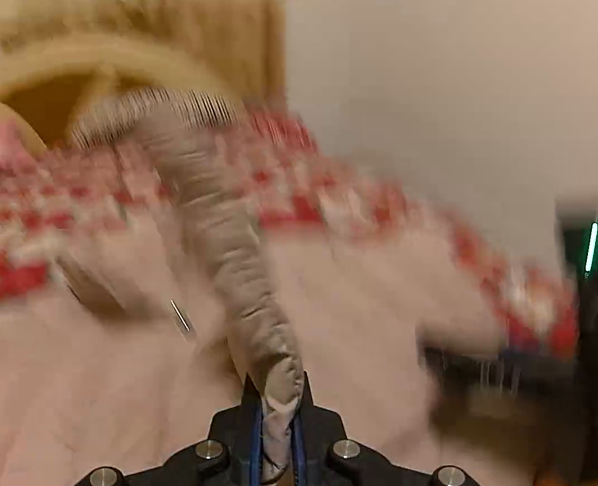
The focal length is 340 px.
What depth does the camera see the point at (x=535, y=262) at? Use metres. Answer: 1.060 metres
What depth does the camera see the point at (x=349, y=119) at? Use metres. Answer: 1.792 metres
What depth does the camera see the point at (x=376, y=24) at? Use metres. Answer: 1.552 metres
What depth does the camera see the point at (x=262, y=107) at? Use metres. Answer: 1.515 metres
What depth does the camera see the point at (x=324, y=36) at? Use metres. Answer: 1.526 metres
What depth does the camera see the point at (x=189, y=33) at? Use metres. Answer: 1.219 metres
